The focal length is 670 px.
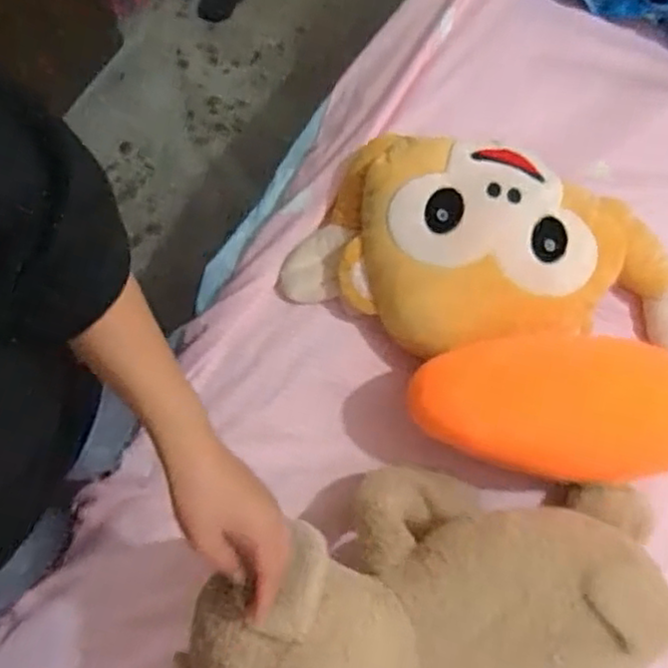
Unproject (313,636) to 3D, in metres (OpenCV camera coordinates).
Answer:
(-0.017, 0.229, 0.539)

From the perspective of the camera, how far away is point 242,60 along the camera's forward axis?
1573mm

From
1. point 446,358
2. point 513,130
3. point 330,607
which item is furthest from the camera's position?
point 513,130

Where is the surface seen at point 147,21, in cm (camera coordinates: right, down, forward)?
(-45.4, -75.9, 155.4)

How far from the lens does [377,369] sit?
0.827 metres

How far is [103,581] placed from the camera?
2.539ft

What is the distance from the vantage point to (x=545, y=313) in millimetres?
753

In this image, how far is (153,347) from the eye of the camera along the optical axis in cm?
45.5

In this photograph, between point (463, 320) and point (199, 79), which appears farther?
point (199, 79)

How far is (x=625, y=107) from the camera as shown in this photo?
901mm

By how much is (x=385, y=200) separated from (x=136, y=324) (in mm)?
407

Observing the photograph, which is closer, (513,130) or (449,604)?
(449,604)

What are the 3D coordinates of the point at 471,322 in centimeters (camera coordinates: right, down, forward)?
(15.1, -1.4, 75.6)

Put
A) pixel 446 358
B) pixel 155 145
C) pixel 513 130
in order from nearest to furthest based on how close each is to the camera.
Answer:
pixel 446 358
pixel 513 130
pixel 155 145

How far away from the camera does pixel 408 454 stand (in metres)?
0.813

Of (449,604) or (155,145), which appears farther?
(155,145)

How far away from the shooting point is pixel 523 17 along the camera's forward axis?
94.2 centimetres

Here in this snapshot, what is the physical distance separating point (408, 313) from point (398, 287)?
0.103 ft

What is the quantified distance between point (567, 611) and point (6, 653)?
58.6cm

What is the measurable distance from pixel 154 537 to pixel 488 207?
53.0 cm

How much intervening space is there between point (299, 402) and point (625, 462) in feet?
1.171

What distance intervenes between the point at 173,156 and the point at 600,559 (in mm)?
1277

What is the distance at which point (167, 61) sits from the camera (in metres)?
1.557
